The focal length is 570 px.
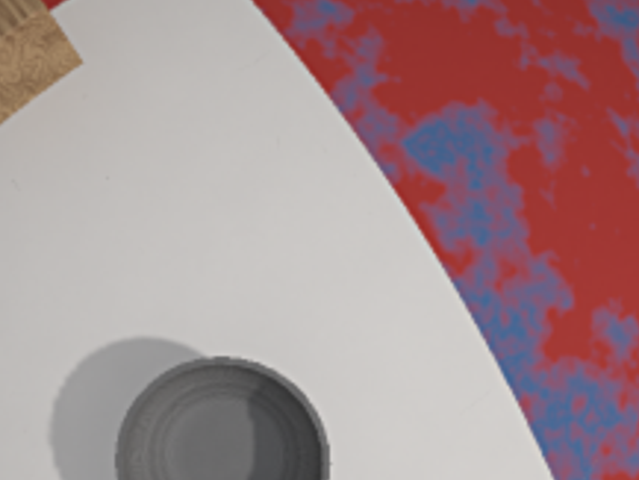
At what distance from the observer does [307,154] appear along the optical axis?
0.260 metres

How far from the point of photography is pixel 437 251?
0.260m

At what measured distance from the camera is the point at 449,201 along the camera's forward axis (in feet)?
0.868

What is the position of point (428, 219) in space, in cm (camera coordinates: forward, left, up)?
(26.2, -5.0, 1.0)

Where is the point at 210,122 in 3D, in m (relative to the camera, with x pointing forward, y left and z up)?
(0.259, 0.048, 0.055)

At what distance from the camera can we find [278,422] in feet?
0.762

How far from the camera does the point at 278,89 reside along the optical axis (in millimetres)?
265

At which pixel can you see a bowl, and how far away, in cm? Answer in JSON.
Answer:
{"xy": [222, 454], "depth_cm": 23.0}

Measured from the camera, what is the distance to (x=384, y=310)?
252 mm

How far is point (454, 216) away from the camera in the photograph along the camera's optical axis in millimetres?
264

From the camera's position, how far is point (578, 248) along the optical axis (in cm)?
26.9
